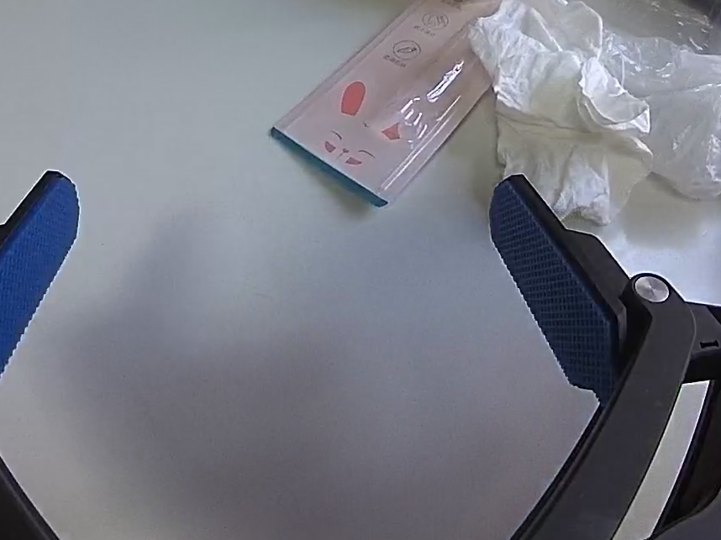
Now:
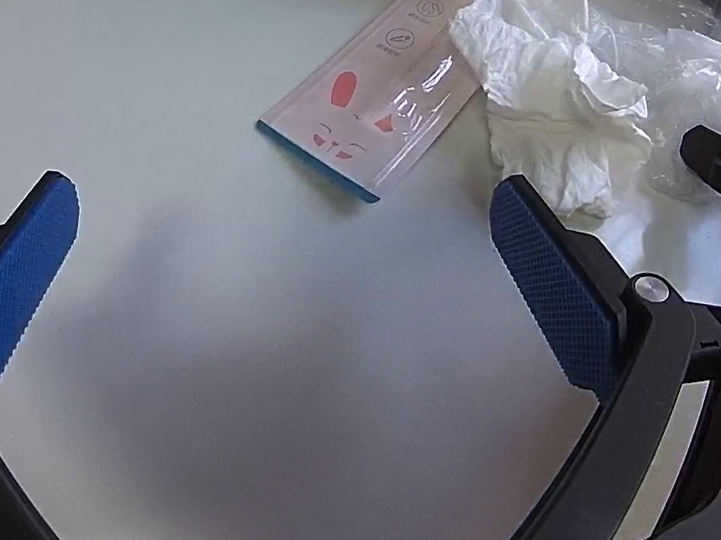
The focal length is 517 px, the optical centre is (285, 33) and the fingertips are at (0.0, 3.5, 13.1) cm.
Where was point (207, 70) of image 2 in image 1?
[220, 81]
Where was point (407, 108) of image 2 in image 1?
[414, 118]
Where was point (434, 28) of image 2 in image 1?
[439, 41]
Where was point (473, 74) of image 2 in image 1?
[487, 76]
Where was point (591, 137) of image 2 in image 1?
[594, 146]
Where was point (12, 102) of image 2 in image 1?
[21, 112]
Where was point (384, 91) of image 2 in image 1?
[391, 100]
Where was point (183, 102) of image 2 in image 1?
[196, 112]
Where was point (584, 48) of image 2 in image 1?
[595, 62]
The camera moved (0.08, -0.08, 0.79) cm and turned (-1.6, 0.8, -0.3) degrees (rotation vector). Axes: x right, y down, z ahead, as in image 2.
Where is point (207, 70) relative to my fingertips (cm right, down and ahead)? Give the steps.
Match in image 1: (220, 81)
Lens distortion: small
Without the rotation = (220, 81) rotated by (1.6, -0.8, 0.3) degrees = (213, 66)
Shift in x = 213 - 207 = 6 px, too small to triangulate
Depth: about 19.9 cm
Right of the camera = (x - centre x) * depth / focal length = (207 - 285) * 19.9 / 517 = -3.0 cm
Down from the camera = (y - centre y) * depth / focal length = (70 - 33) * 19.9 / 517 = 1.4 cm
From the fingertips = (right, down, depth) - fingertips = (-3.0, 1.4, 19.9) - (0.0, 3.5, 13.1) = (-3.0, -2.1, 6.8) cm
Between the fingers? no
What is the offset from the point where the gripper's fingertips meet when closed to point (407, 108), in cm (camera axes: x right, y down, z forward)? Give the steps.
Match in image 1: (414, 118)
Lens distortion: small
Without the rotation = (414, 118) rotated by (1.6, -0.8, 0.3) degrees = (405, 104)
Shift in y = 104 - 108 = -4 px, too small to triangulate
Depth: about 17.3 cm
Right of the camera = (x - centre x) * depth / focal length = (407 - 285) * 17.3 / 517 = 4.1 cm
Down from the camera = (y - centre y) * depth / focal length = (108 - 33) * 17.3 / 517 = 2.5 cm
From the fingertips = (right, down, depth) - fingertips = (4.1, 2.5, 17.3) - (0.0, 3.5, 13.1) = (4.1, -1.0, 4.2) cm
Between the fingers? no
